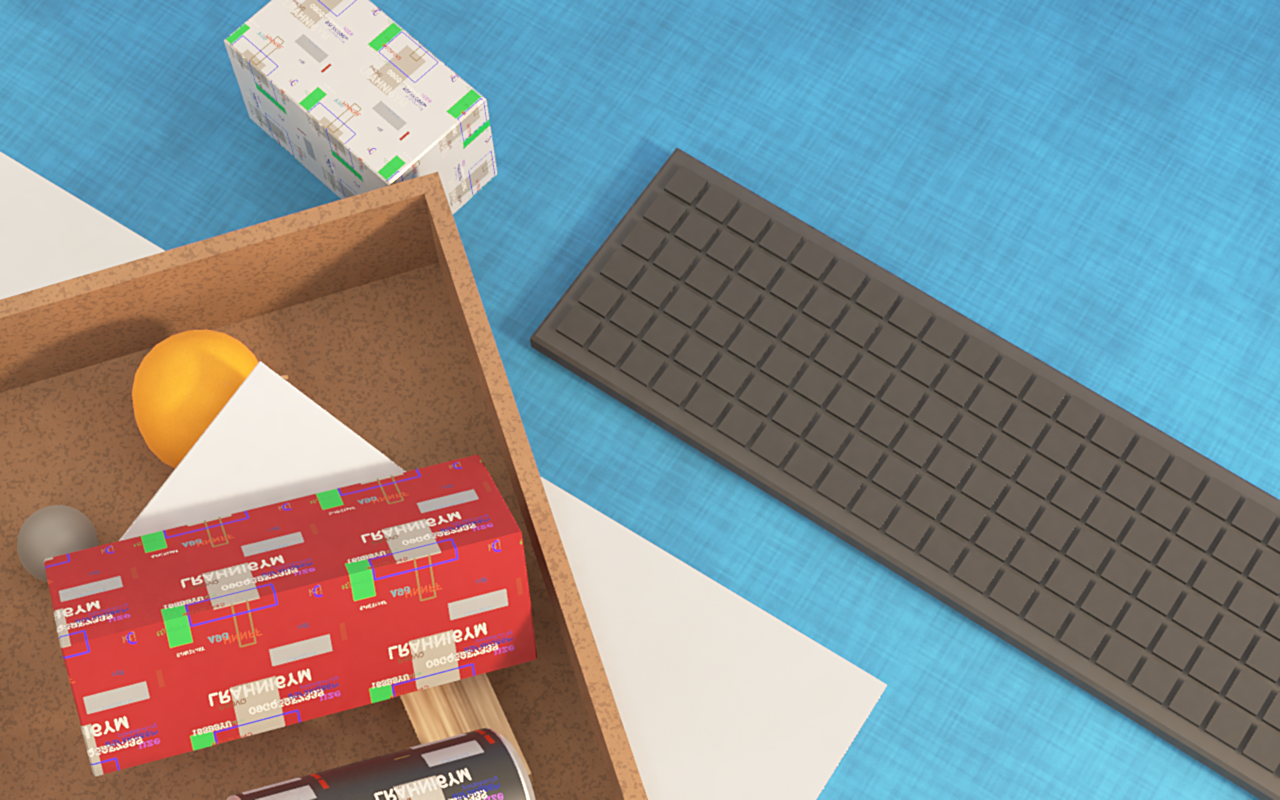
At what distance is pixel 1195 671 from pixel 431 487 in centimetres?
36.0

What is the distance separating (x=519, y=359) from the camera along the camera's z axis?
44.62 inches

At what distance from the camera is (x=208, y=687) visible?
97.4 cm

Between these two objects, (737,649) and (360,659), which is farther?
(737,649)

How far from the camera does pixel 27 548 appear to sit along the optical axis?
3.469 ft

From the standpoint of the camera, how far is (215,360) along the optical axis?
1.057 m

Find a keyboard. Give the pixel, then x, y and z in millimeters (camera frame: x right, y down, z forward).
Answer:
(943, 458), at (145, 28, 1090)

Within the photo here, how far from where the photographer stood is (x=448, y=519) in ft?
3.287

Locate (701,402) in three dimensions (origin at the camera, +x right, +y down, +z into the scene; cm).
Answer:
(3.0, 0.1, 110.4)

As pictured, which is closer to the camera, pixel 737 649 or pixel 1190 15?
pixel 737 649

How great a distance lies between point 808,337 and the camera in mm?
1117

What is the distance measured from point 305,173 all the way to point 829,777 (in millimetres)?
411

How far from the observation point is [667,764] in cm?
104.8

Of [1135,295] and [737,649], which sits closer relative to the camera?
[737,649]

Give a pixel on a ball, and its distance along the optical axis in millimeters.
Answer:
(53, 537), 1055 millimeters

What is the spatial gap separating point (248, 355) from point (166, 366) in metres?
0.040

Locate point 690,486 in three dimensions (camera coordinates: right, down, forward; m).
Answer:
(0.024, 0.042, 1.105)

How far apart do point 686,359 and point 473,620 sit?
187 millimetres

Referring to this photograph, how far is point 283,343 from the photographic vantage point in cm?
113.3
